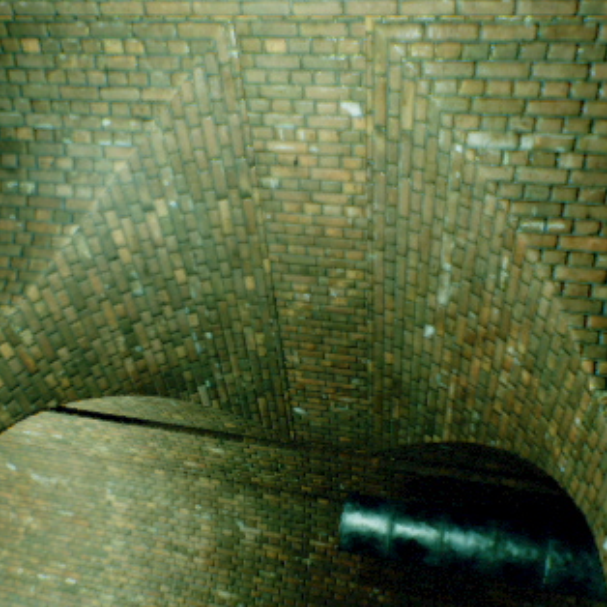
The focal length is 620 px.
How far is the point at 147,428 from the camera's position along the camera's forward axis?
708 cm

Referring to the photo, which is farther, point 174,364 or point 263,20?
point 174,364

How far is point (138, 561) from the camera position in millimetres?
7996

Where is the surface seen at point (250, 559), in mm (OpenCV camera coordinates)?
(-694, 3370, 7630)

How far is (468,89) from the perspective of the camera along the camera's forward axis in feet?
12.9

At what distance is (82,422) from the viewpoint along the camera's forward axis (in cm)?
737

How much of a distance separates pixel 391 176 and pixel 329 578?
522 centimetres

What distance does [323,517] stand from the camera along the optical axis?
7.30m

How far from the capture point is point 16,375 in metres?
4.82

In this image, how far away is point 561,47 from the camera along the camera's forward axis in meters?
3.73

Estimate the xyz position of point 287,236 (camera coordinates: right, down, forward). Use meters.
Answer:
(-0.12, -0.47, 5.05)

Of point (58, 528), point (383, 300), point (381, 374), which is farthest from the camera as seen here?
point (58, 528)

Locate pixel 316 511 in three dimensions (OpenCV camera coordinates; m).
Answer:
(0.16, 2.60, 7.31)

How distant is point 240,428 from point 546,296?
12.7ft

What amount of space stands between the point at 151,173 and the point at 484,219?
7.76ft

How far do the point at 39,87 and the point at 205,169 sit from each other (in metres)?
1.25

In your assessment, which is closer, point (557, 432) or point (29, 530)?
point (557, 432)

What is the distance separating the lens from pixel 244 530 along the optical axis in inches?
301

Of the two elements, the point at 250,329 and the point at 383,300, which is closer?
the point at 383,300

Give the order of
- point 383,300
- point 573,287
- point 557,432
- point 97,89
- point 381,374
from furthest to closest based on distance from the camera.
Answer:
point 381,374, point 383,300, point 97,89, point 557,432, point 573,287

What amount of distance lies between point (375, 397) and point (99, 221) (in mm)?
2885

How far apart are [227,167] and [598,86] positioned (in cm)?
246

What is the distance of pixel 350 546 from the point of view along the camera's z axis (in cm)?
594
